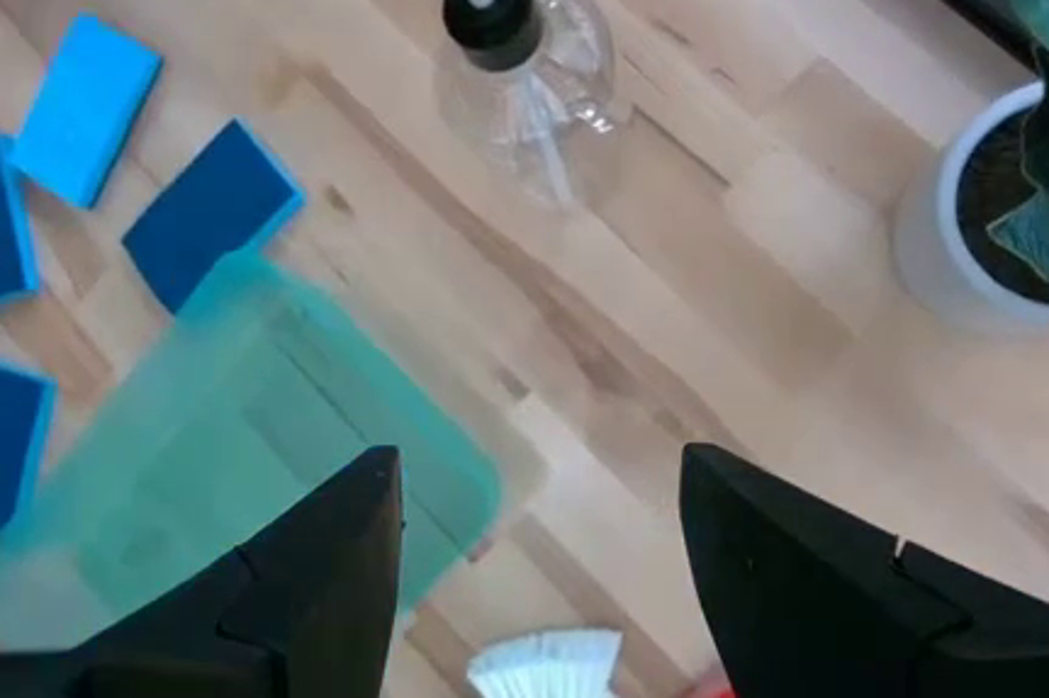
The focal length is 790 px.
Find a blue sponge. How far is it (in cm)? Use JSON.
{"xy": [230, 200], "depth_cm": 45.3}
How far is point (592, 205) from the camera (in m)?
0.410
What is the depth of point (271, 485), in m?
0.452
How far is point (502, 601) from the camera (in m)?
0.415
